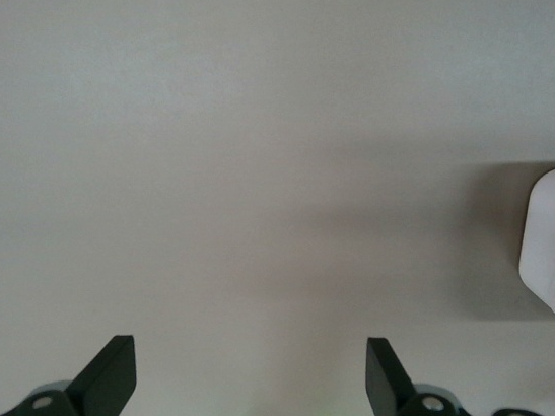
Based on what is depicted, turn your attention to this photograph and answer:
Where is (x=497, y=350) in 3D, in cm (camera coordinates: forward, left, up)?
(64.9, -36.6, -23.7)

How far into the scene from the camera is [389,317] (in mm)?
634

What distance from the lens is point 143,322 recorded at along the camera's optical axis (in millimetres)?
638

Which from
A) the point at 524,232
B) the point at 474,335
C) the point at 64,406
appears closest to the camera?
the point at 64,406

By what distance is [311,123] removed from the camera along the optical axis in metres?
0.559

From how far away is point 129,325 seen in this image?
63.9cm

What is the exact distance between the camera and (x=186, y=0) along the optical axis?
52.0 cm

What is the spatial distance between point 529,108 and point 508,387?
463mm

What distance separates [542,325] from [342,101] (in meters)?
0.489

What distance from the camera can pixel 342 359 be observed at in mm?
655

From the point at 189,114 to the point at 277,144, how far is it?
0.434 ft

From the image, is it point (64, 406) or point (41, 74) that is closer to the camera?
point (64, 406)

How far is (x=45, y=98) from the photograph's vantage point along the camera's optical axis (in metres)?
0.552

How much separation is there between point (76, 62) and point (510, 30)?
59.4cm

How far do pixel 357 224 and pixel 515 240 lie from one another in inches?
9.71

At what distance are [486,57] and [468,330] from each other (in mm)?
420

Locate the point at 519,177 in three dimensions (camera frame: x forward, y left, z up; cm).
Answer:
(57.7, -35.7, 4.6)

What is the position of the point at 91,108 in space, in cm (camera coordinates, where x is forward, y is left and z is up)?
(55.4, 26.4, 14.2)

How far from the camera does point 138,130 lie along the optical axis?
56.2 centimetres

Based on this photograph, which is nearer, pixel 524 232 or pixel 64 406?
pixel 64 406

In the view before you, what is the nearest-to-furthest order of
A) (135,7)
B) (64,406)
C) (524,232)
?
(64,406) < (135,7) < (524,232)

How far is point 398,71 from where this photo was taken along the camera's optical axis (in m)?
0.541

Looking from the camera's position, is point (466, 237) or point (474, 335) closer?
point (466, 237)
